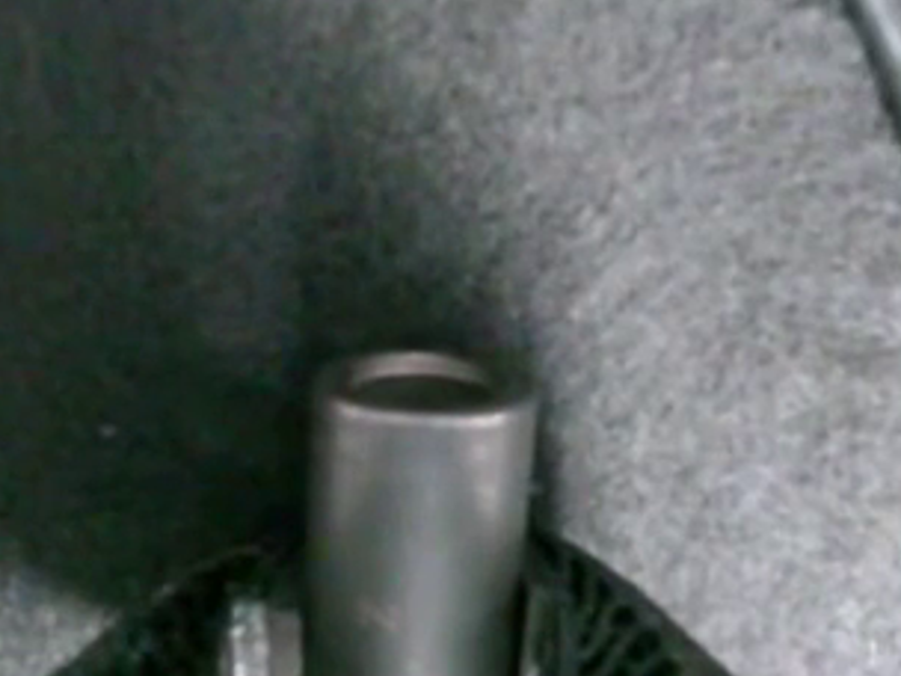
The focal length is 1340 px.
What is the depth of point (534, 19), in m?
0.110
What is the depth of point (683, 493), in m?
0.122
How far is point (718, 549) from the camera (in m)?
0.124
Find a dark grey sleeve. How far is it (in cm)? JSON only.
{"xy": [416, 549], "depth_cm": 10.8}
